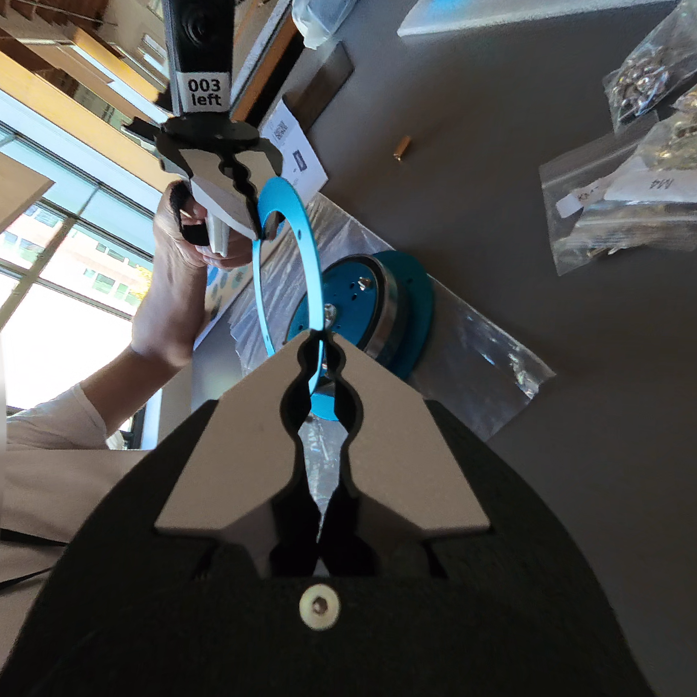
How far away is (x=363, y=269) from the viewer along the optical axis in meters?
0.213

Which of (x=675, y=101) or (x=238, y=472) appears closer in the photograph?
(x=238, y=472)

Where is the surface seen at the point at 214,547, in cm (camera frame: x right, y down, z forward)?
(-2.4, 3.6, 5.8)

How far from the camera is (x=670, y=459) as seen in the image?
107mm

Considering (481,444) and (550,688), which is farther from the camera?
(481,444)

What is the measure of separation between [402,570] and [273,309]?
1.003 ft

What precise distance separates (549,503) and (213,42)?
0.342m

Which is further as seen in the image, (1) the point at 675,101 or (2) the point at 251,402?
(1) the point at 675,101

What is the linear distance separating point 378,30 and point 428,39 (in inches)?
5.24

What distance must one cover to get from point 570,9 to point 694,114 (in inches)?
5.00

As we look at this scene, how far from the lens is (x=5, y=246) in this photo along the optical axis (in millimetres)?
2376

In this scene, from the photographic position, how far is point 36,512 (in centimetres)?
33.4

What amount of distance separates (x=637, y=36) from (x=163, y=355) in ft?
1.679

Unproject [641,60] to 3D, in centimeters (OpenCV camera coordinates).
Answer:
(12.3, -12.1, 16.3)

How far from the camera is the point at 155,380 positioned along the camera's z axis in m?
0.478

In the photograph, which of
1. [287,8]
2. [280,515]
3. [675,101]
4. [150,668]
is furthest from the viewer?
[287,8]

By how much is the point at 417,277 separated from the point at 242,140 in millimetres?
181

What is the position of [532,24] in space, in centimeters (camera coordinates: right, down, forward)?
(11.1, -19.6, 23.3)

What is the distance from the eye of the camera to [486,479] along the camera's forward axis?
0.241 feet

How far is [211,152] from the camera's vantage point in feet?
0.873

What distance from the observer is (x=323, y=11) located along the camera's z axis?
1.718 ft

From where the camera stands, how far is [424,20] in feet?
1.092

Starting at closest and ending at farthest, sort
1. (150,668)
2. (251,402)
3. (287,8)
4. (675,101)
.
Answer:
(150,668)
(251,402)
(675,101)
(287,8)
